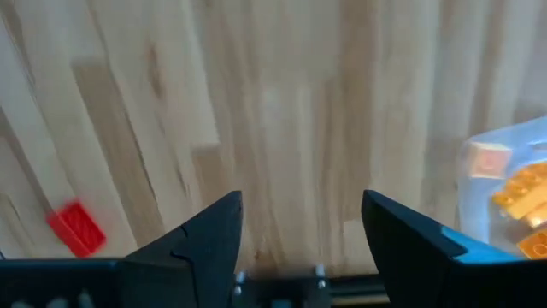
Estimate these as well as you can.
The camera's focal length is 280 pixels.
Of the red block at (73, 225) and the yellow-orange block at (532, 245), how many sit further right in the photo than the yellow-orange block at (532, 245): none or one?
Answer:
None.
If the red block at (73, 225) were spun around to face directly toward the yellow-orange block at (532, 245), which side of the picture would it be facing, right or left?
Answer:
Right.
